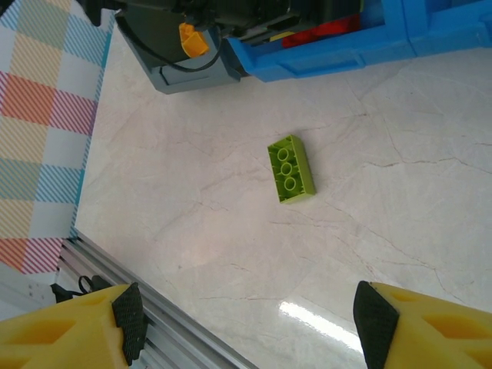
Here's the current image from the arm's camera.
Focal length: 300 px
> Relative to the lime green lego at column 293, row 176, is the gripper on the right or the left in this photo?
left
> Is a 8 cm forward movement of the gripper going to overshoot the blue bin at column 381, row 41 with the fingertips?
no
> In this image, would the blue bin at column 381, row 41 be right or left of the lime green lego at column 293, row 176?
right
